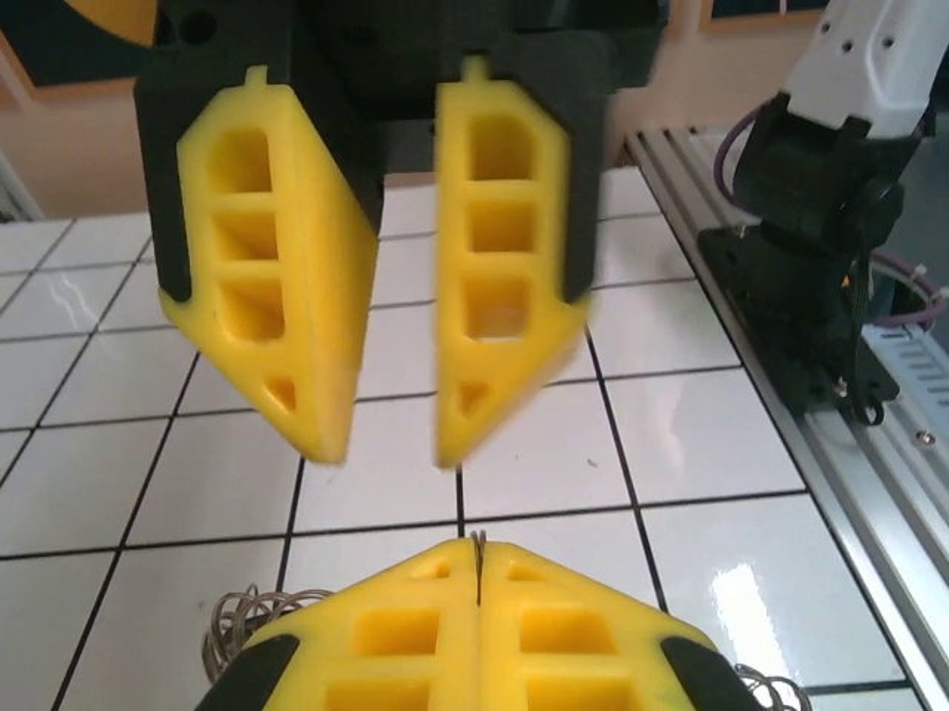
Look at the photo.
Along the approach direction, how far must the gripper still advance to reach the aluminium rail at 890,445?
0.222 m
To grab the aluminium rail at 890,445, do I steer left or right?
right
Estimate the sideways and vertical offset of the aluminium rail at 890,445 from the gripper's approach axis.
0.248 m right / 0.129 m down
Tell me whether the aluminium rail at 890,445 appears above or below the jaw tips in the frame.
above
